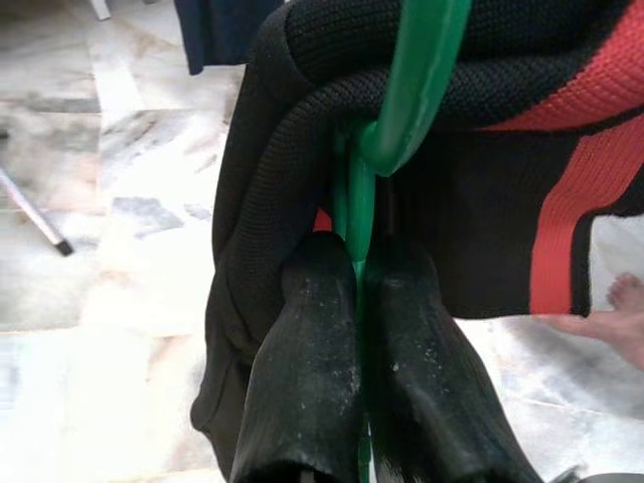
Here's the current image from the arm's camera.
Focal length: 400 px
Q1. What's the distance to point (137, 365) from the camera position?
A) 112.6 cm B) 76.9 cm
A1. B) 76.9 cm

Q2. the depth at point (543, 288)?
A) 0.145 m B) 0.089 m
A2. A) 0.145 m

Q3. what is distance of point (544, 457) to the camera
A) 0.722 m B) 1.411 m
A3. A) 0.722 m

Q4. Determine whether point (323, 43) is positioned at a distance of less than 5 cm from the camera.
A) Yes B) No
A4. B) No

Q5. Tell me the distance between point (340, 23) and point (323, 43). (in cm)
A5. 0.4 cm.

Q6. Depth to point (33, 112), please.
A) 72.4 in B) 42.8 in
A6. B) 42.8 in

